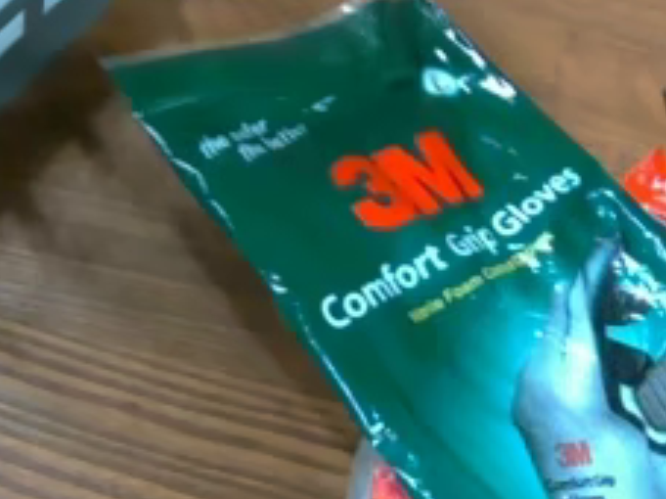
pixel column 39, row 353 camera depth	0.303 meters
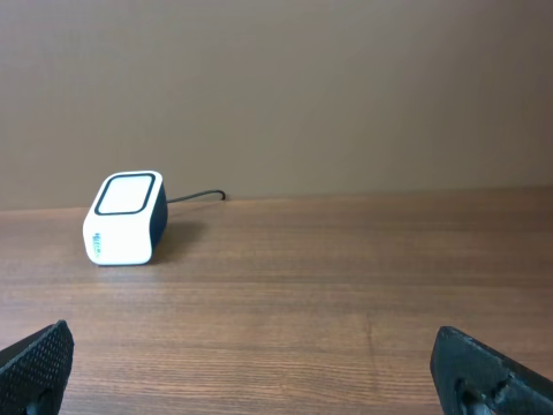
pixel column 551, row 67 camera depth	0.539 meters
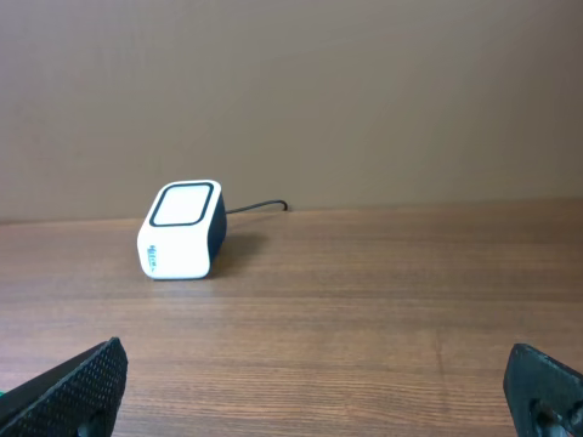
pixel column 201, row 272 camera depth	0.485 meters
